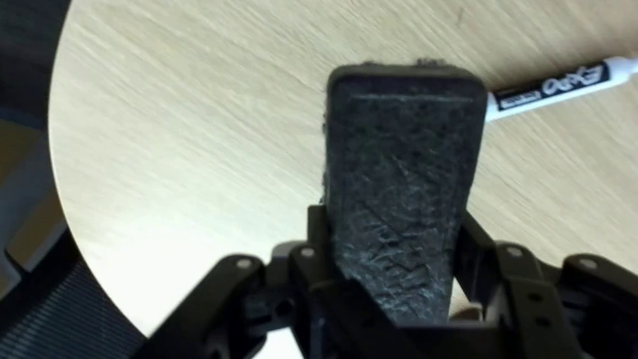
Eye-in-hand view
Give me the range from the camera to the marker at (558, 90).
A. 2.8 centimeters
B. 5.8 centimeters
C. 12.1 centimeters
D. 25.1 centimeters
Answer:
D.
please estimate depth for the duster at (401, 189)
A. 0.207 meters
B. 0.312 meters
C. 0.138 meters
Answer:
C.
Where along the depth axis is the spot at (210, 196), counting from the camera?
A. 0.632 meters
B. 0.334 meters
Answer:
B.
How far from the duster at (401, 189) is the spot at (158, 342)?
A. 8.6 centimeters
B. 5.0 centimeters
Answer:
A.
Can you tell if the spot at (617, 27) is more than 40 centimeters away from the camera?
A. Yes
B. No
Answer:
B.
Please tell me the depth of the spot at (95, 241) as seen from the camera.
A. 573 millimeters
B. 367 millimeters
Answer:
B.
